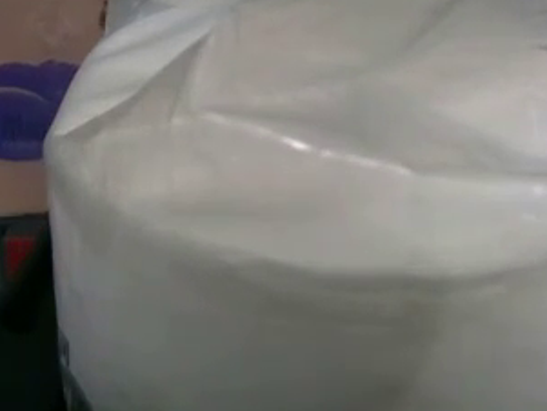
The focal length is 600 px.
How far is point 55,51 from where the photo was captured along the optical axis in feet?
0.849

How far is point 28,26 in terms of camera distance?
0.247 meters

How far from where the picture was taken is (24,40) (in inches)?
9.94

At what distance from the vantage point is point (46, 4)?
241 mm

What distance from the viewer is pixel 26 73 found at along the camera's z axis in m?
0.266
